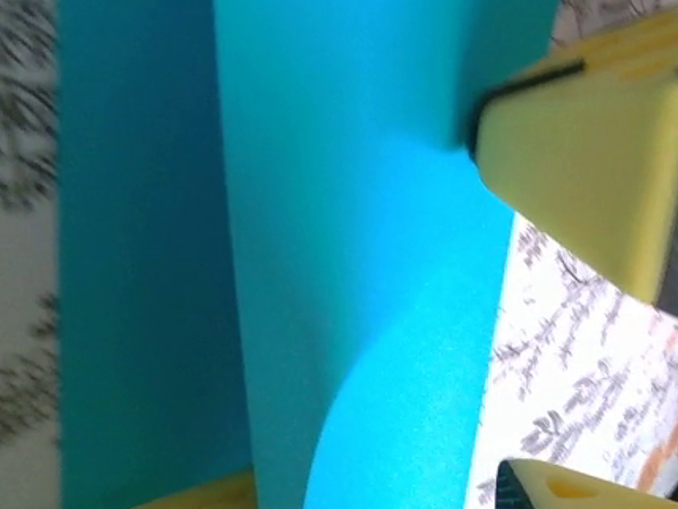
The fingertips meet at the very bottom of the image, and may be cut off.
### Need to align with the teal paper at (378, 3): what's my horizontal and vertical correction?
0.4 centimeters to the left, 6.6 centimeters up

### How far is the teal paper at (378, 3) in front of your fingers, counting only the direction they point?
about 3.0 centimeters

